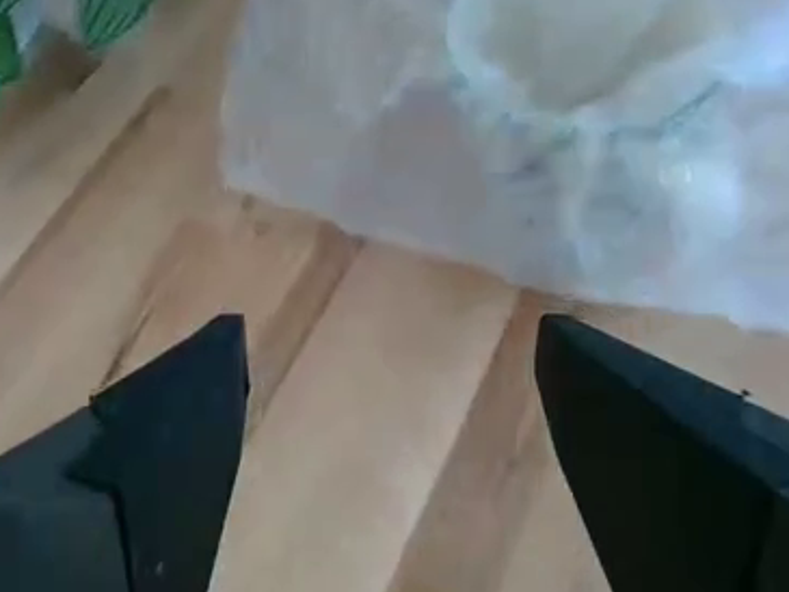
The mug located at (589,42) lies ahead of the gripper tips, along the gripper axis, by 12.7cm.
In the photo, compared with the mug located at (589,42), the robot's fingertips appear lower.
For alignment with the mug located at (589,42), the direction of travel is right.
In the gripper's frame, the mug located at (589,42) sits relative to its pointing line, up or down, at 3.7cm up.
